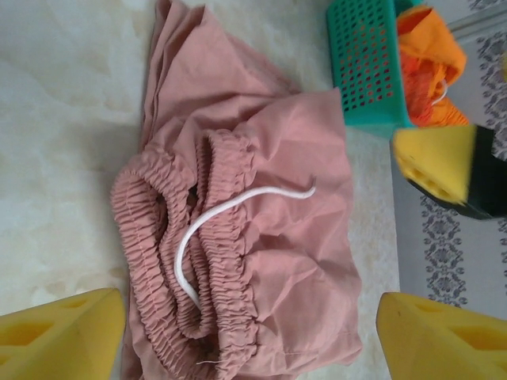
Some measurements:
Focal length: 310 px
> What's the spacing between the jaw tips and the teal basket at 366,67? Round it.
17 in
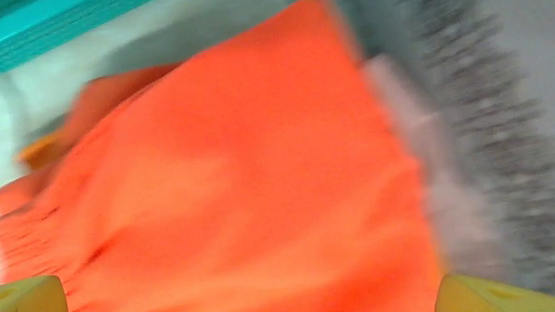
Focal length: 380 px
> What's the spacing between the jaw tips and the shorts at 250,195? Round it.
5 in
